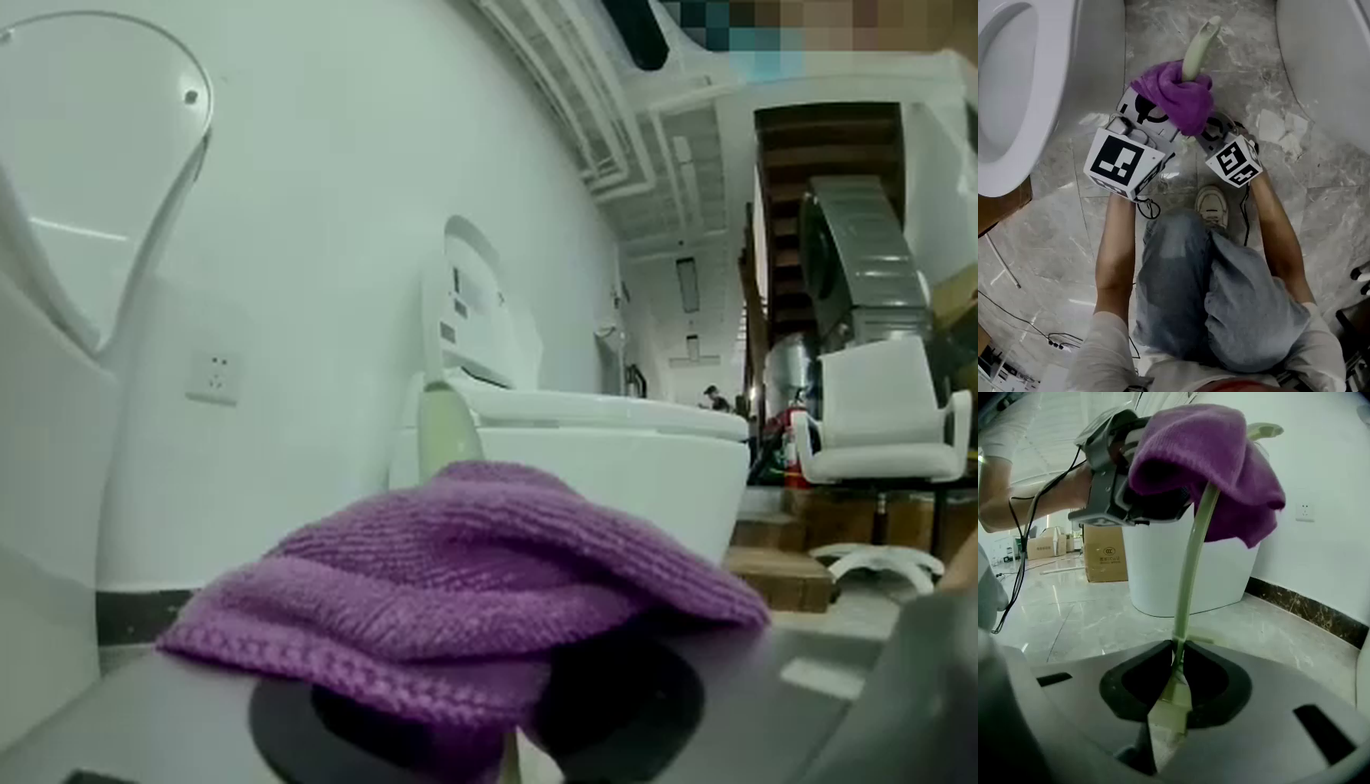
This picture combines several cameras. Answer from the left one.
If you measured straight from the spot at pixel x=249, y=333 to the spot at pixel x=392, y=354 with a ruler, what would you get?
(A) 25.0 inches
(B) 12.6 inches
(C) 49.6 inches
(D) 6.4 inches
(B)
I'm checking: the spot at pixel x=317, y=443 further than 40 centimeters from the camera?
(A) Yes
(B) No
(A)
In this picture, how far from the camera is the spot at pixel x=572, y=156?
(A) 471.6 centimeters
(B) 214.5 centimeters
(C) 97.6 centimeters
(B)
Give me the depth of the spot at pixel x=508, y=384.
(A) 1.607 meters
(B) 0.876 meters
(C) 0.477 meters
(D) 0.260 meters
(B)
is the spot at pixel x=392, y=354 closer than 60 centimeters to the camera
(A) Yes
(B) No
(B)
